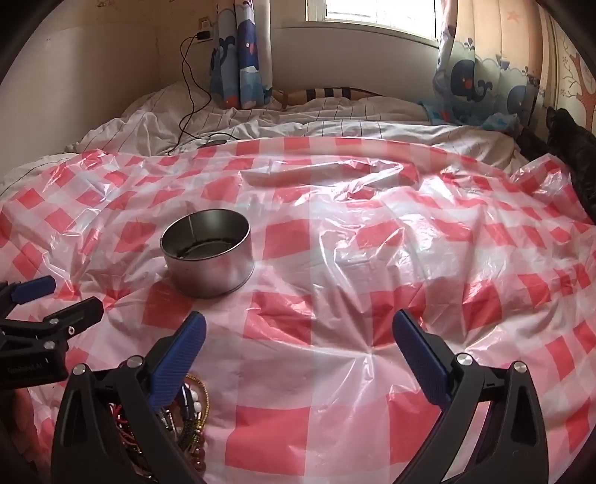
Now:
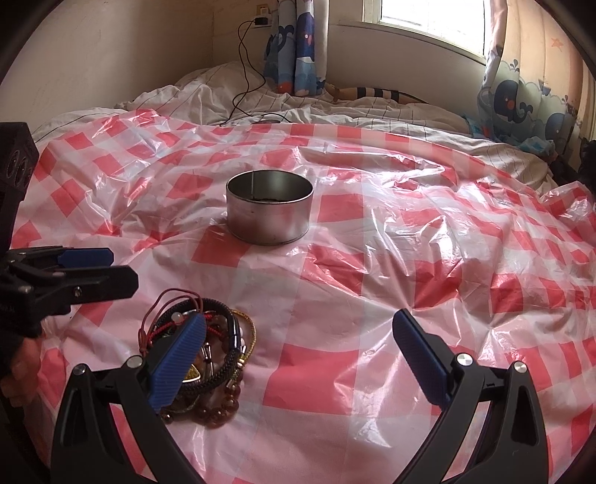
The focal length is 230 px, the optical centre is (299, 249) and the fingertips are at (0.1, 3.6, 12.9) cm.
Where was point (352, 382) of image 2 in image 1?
[304, 442]
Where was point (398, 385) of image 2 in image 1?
[351, 441]
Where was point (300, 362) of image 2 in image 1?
[255, 421]
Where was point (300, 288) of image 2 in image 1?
[244, 348]
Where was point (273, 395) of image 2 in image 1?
[233, 457]
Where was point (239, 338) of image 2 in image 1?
[191, 407]
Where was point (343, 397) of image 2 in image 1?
[296, 457]
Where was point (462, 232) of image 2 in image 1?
[424, 246]
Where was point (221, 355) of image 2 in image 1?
[181, 421]
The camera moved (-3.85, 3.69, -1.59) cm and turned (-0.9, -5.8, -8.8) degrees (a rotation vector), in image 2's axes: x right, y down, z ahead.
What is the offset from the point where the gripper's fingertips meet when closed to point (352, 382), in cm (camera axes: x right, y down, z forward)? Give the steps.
In image 1: (304, 442)
Lens distortion: too large to triangulate
Estimated depth ≈ 12.8 cm
Right of the camera ≈ 3.4 cm
Down from the camera ≈ 8.6 cm
Offset = (right, down, depth) − fingertips = (3.4, 8.6, 12.8) − (0.1, 3.6, 12.9) = (3.3, 5.0, -0.1) cm
Between the fingers? no
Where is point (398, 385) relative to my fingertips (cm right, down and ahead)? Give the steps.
In image 1: (351, 441)
Lens distortion: too large to triangulate
Estimated depth ≈ 11.9 cm
Right of the camera ≈ 6.4 cm
Down from the camera ≈ 8.7 cm
Offset = (right, down, depth) − fingertips = (6.4, 8.7, 11.9) − (0.1, 3.6, 12.9) = (6.3, 5.1, -1.0) cm
Between the fingers? no
